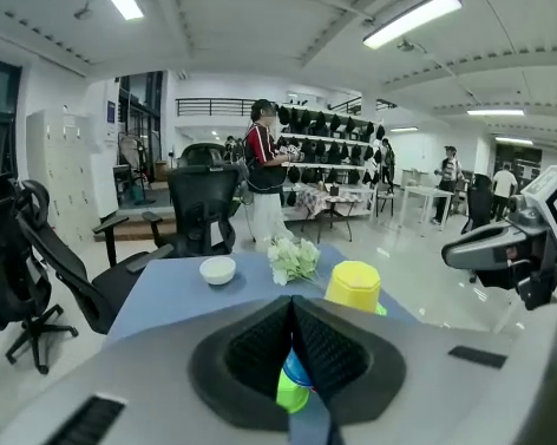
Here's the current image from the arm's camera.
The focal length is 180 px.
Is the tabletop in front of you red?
No, it's blue-grey.
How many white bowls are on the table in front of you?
There is one white bowl on the table.
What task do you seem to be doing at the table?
I seem to be picking up or placing a colourful cup-like object on the table with my gripper.
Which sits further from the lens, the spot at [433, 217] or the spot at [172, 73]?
The spot at [172, 73]
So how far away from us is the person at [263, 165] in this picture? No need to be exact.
1.6 meters
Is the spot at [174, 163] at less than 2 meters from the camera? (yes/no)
No
